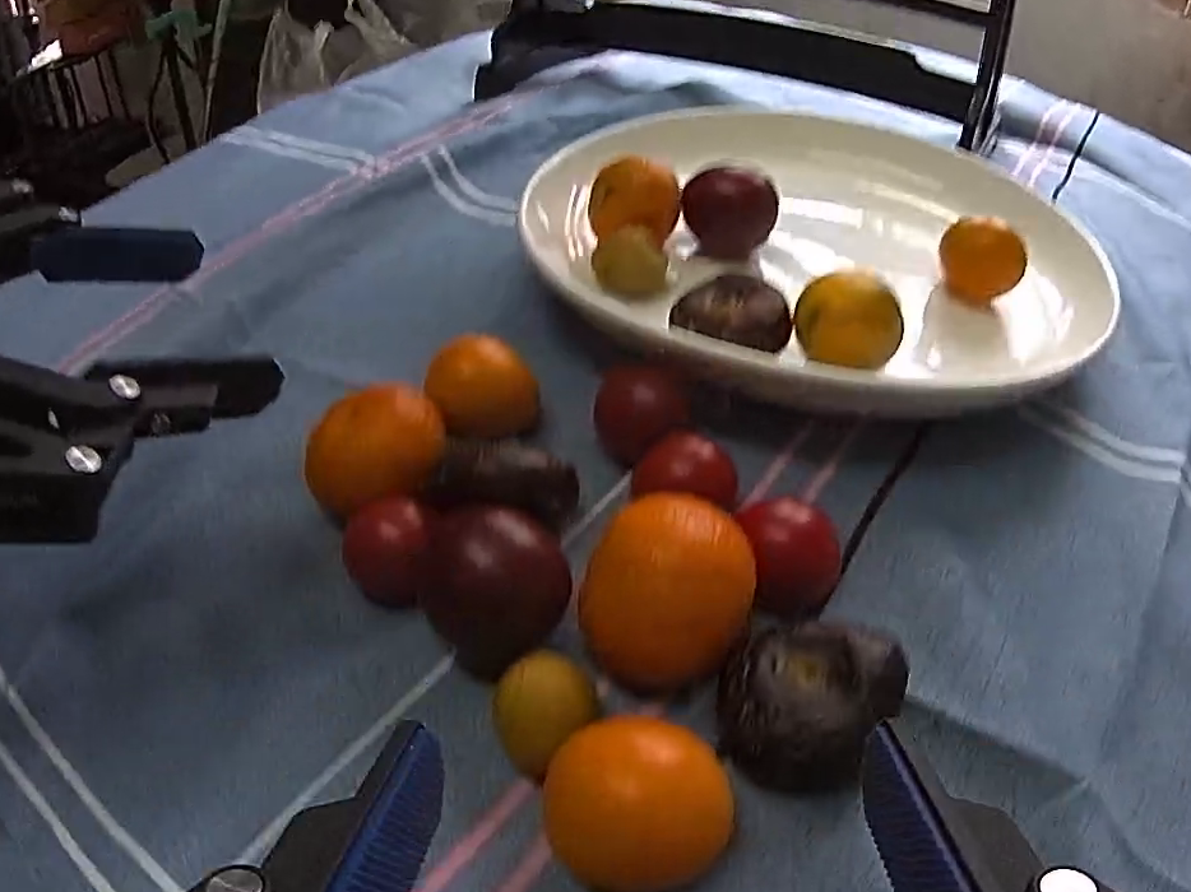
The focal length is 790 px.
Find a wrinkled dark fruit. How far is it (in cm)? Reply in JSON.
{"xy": [802, 697], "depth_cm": 17.0}
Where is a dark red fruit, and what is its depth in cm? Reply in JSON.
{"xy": [639, 404], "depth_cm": 23.4}
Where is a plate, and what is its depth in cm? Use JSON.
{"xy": [866, 196], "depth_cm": 36.7}
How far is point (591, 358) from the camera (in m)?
0.28
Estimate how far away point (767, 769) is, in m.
0.17
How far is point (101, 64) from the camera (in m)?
2.04
